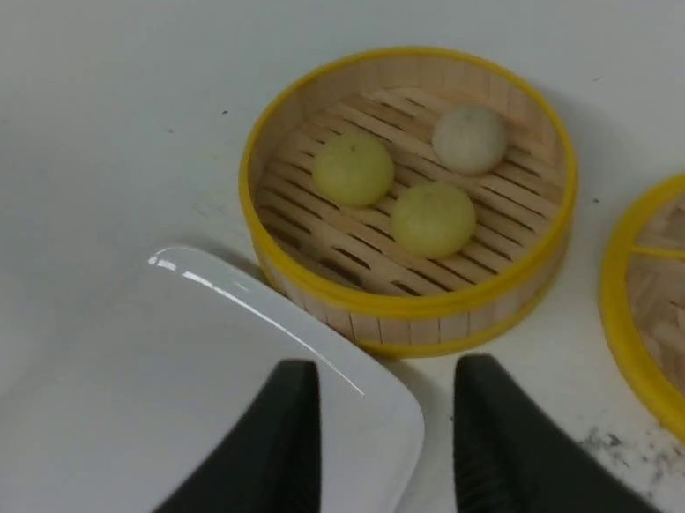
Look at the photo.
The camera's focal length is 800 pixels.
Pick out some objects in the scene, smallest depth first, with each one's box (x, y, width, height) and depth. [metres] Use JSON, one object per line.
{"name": "beige dumpling", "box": [391, 182, 86, 77], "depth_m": 0.500}
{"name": "bamboo steamer basket", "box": [240, 48, 337, 309], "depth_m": 0.524}
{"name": "beige dumpling", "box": [312, 130, 82, 77], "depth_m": 0.534}
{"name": "beige dumpling", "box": [432, 106, 77, 69], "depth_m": 0.539}

